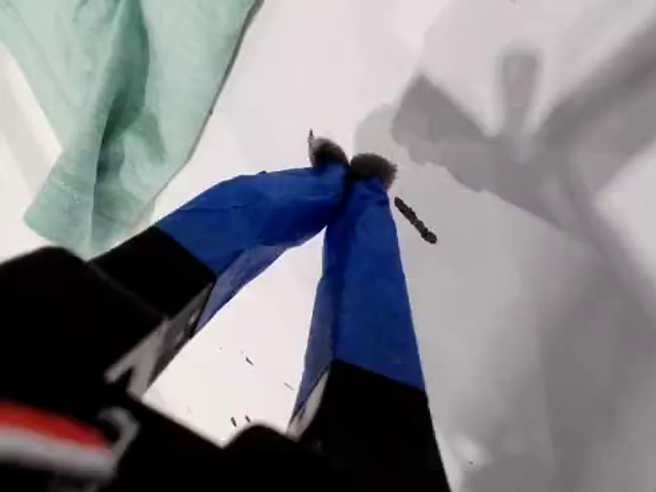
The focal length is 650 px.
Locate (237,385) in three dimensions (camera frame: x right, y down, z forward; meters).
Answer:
(-0.037, 0.057, 0.269)

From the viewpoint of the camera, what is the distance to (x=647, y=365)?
0.154 metres

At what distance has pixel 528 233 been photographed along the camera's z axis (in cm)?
16.8

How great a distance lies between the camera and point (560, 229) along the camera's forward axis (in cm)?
16.2

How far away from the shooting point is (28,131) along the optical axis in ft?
1.179

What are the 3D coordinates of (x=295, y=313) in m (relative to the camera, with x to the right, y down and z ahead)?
(-0.012, 0.024, 0.236)

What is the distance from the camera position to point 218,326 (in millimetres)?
271

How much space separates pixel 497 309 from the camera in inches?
7.03

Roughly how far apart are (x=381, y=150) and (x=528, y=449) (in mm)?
94

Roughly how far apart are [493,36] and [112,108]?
16.3cm

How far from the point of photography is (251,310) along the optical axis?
25.3 centimetres

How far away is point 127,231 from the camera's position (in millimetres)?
300

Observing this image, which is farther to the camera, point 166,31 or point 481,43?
point 166,31

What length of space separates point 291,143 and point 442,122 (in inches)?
2.40

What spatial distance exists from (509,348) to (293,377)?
0.303 feet

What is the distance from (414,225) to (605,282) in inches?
2.20

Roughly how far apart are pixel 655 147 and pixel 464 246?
0.183 ft

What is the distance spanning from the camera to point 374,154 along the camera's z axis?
198 mm

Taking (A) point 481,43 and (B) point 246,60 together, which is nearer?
(A) point 481,43

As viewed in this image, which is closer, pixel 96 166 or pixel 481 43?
pixel 481 43

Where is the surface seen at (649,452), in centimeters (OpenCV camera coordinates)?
(7.7, 4.9, 15.7)
